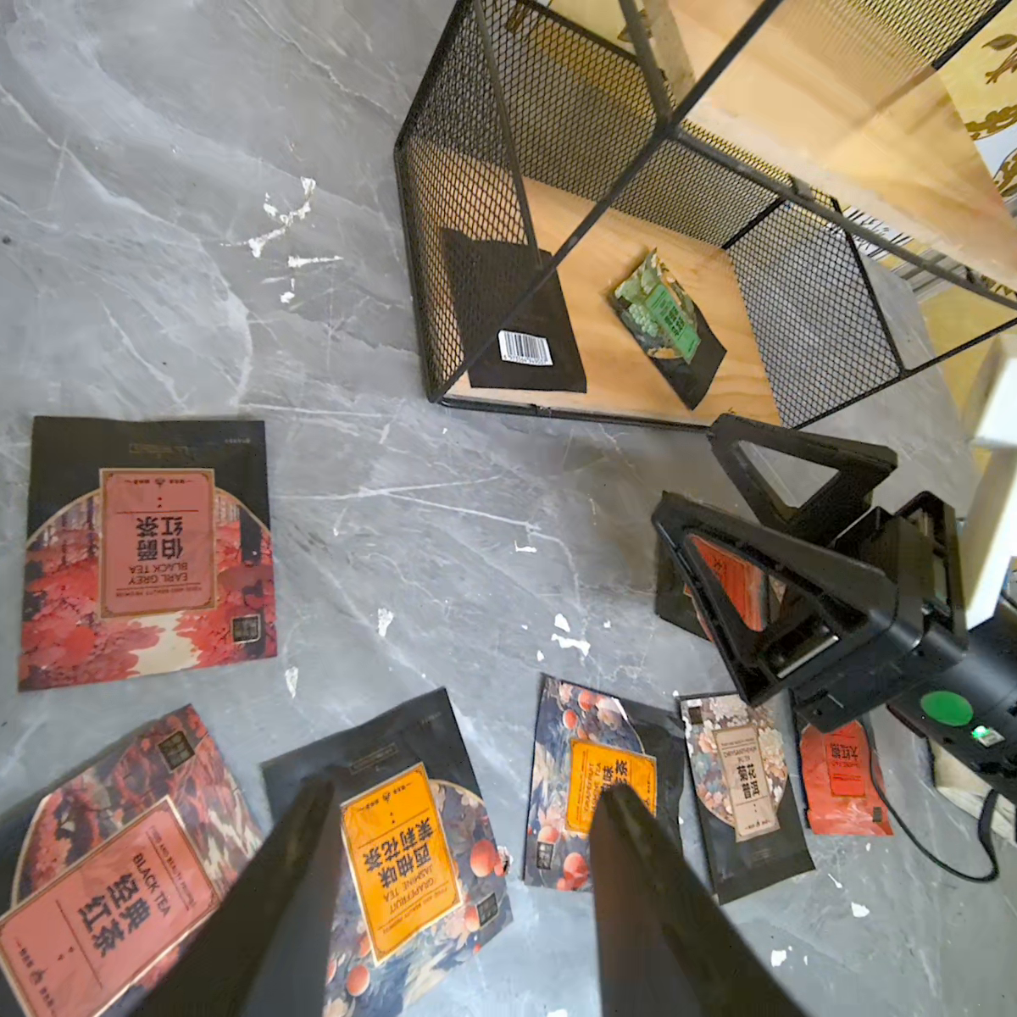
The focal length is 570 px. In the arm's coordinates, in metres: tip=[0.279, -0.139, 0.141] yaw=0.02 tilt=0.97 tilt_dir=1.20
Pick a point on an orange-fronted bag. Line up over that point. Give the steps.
Orange-fronted bag: pixel (836, 757)
Where the gripper would land: (275, 781)
Error right in the image ≈ 0.339 m
Error up in the image ≈ 0.004 m
Image right, in the arm's axes = (cos(yaw), sin(yaw)) = (cos(0.02), sin(0.02)) = (1.000, 0.020)
Image up, in the arm's axes = (-sin(yaw), cos(yaw)) = (-0.020, 1.000)
Move = error right × image right + error up × image up = 0.339 × (1.000, 0.020) + 0.004 × (-0.020, 1.000) = (0.339, 0.011) m
New position = tip + move = (0.279, -0.139) + (0.339, 0.011) = (0.618, -0.128) m
Distance to move = √(0.339² + 0.011²) = 0.339 m
Lined up already (within 0.02 m)? 0.339 ≥ 0.02, so no
